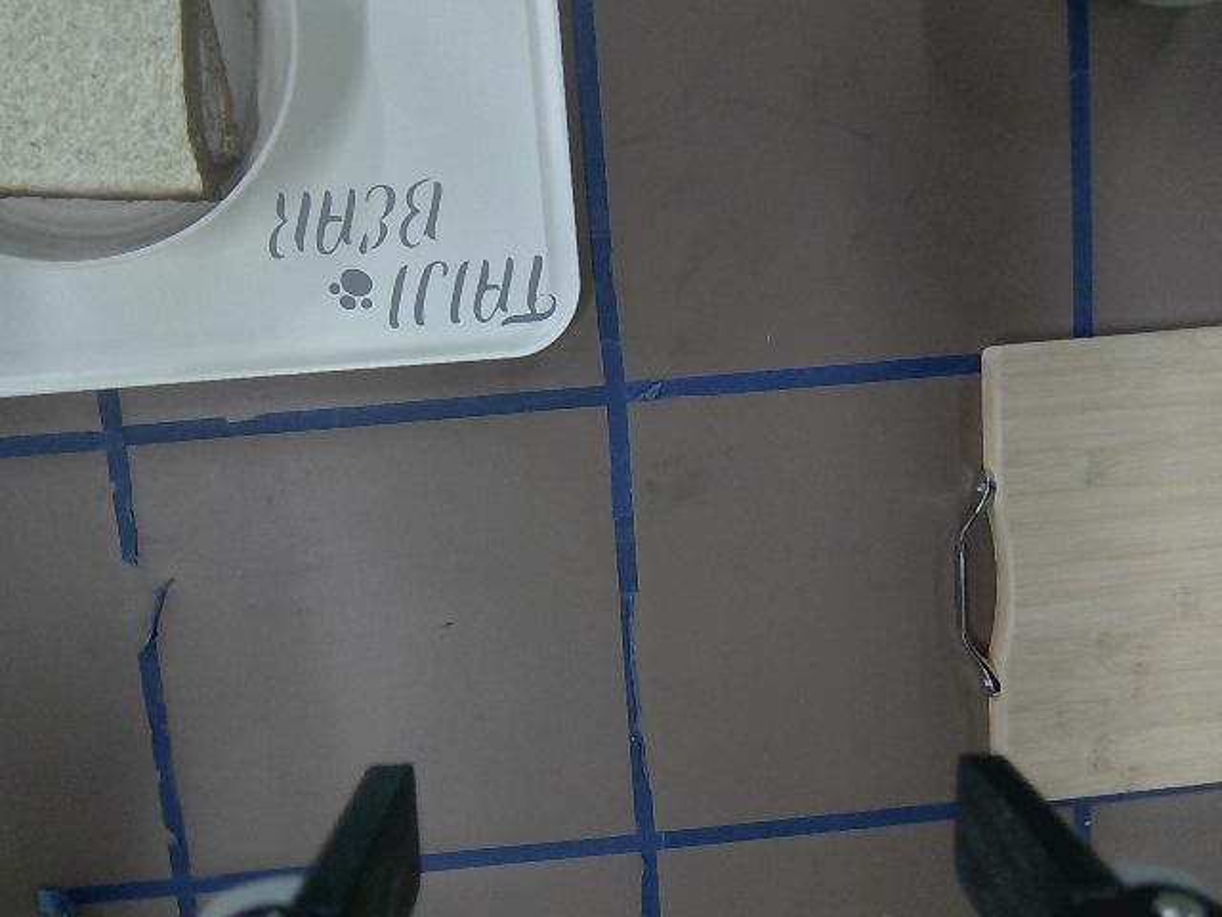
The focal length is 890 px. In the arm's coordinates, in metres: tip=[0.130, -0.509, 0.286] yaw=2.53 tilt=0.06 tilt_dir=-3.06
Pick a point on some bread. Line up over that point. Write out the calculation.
Bread: pixel (117, 104)
Going straight down, the gripper lands at: (615, 530)
Error right in the picture ~ -0.209 m
Error up in the picture ~ 0.195 m
Picture right, in the arm's axes = (cos(yaw), sin(yaw)) = (cos(2.53), sin(2.53)) = (-0.819, 0.574)
Picture up, in the arm's axes = (-sin(yaw), cos(yaw)) = (-0.574, -0.819)
Move = error right * picture right + error up * picture up = -0.209 * (-0.819, 0.574) + 0.195 * (-0.574, -0.819) = (0.059, -0.280) m
Target = tip + move = (0.130, -0.509) + (0.059, -0.280) = (0.189, -0.789) m
Length of the move = sqrt(0.059**2 + (-0.280)**2) = 0.286 m
Lined up to begin with (within 0.02 m)? 0.286 >= 0.02, so no
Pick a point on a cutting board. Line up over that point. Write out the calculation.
Cutting board: pixel (1104, 425)
Going straight down, the gripper lands at: (615, 530)
Error right in the picture ~ 0.242 m
Error up in the picture ~ 0.050 m
Picture right, in the arm's axes = (cos(yaw), sin(yaw)) = (cos(2.53), sin(2.53)) = (-0.819, 0.574)
Picture up, in the arm's axes = (-sin(yaw), cos(yaw)) = (-0.574, -0.819)
Move = error right * picture right + error up * picture up = 0.242 * (-0.819, 0.574) + 0.050 * (-0.574, -0.819) = (-0.227, 0.098) m
Target = tip + move = (0.130, -0.509) + (-0.227, 0.098) = (-0.097, -0.411) m
Length of the move = sqrt((-0.227)**2 + 0.098**2) = 0.247 m
Lined up to begin with (within 0.02 m)? 0.247 >= 0.02, so no
